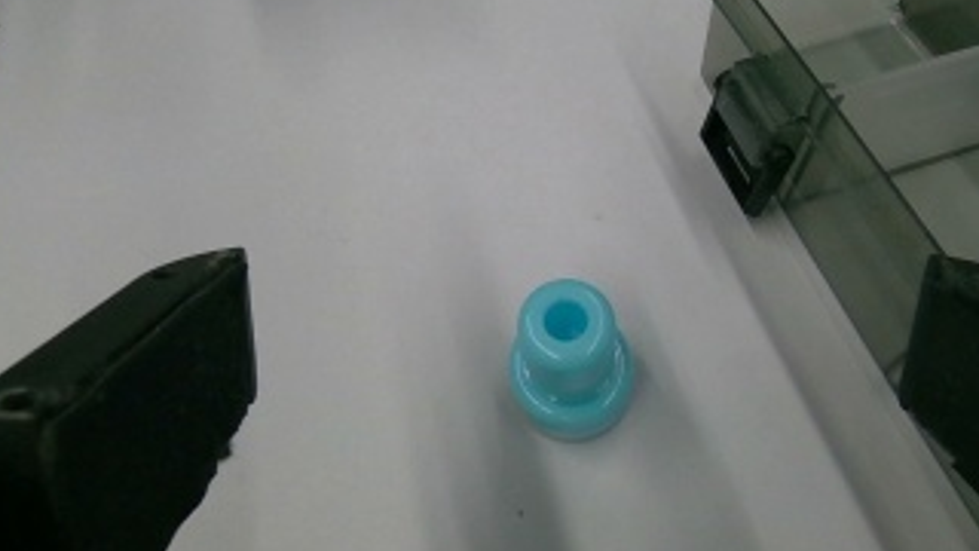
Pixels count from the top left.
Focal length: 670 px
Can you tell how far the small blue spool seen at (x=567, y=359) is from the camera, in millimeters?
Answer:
116
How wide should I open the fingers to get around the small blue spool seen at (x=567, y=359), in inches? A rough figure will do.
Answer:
1
